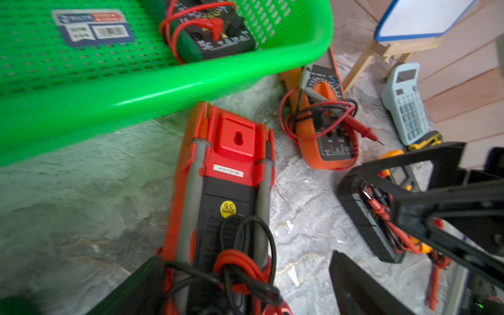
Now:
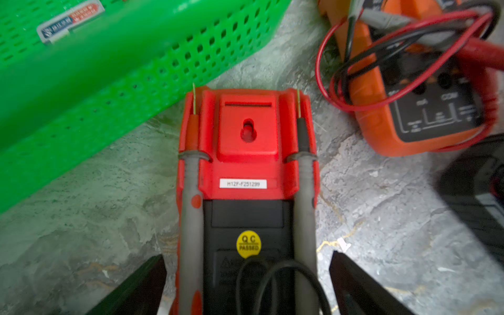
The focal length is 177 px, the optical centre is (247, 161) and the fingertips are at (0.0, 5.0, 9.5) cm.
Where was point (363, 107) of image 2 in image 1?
[303, 138]
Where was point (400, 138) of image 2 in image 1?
[321, 158]
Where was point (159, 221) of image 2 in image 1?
[157, 201]
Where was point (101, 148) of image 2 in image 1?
[107, 132]
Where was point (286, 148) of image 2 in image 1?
[257, 155]
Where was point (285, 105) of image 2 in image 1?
[259, 130]
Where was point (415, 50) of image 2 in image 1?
[327, 114]
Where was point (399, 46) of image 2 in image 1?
[321, 110]
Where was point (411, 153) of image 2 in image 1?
[325, 168]
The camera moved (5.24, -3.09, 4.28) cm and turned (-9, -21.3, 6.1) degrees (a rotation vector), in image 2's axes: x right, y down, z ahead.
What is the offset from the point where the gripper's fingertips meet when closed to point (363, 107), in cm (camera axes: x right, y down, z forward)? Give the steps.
Same point in image 1: (303, 138)
Lens distortion: small
With the camera's turn undone = (303, 138) rotated by (9, 21.3, -6.1) degrees = (389, 88)
Shift in x = 389 − 363 = 26 px
Pixels from centre = 389 − 247 = 142 px
Depth = (focal length × move right − pixels from centre × move ahead) / shift = (177 × 5.24 − 142 × 4.28) / 26 = (927.48 − 607.76) / 26 = 319.72 / 26 = 12.3 cm
Right of the camera ≈ 8.1 cm
Down from the camera ≈ -3.5 cm
From the fingertips = (right, down, depth) − fingertips = (8.1, -3.5, 12.3) − (0.0, 5.0, 9.5) = (8.1, -8.5, 2.8) cm
Between the fingers? no
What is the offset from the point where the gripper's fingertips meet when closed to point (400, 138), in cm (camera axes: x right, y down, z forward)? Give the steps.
Same point in image 1: (321, 158)
Lens distortion: small
With the camera's turn undone = (321, 158) rotated by (9, 21.3, -6.1) degrees = (418, 110)
Shift in y = 110 − 138 = -28 px
Pixels from centre = 110 − 161 = -51 px
Depth = (focal length × move down − pixels from centre × move ahead) / shift = (177 × (-3.09) − (-51) × 4.28) / (-28) = (-546.93 − (-218.28)) / (-28) = -328.65 / (-28) = 11.7 cm
Right of the camera ≈ 10.2 cm
Down from the camera ≈ -1.4 cm
From the fingertips = (right, down, depth) − fingertips = (10.2, -1.4, 11.7) − (0.0, 5.0, 9.5) = (10.2, -6.4, 2.2) cm
Between the fingers? no
